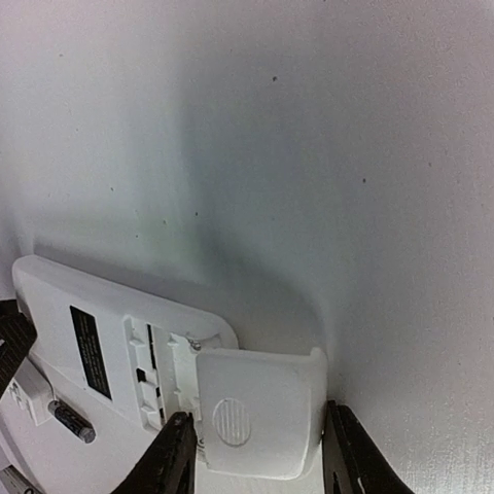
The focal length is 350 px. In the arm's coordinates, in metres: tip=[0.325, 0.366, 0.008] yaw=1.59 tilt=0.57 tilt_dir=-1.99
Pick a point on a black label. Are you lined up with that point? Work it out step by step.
Black label: at (83, 321)
Spot straight below the gripper: (258, 428)
Gap right in the image ~ -0.070 m
Gap up in the image ~ 0.020 m
Image right, in the arm's axes = (cos(yaw), sin(yaw)) = (cos(1.59), sin(1.59)) = (-0.019, 1.000)
Image up, in the arm's axes = (-sin(yaw), cos(yaw)) = (-1.000, -0.019)
Move = gap right * image right + gap up * image up = -0.070 * (-0.019, 1.000) + 0.020 * (-1.000, -0.019) = (-0.019, -0.070) m
Target = tip + move = (0.325, 0.366) + (-0.019, -0.070) = (0.306, 0.296) m
Distance to move = sqrt((-0.019)**2 + (-0.070)**2) = 0.073 m
Lined up (within 0.02 m)? 0.073 >= 0.02, so no
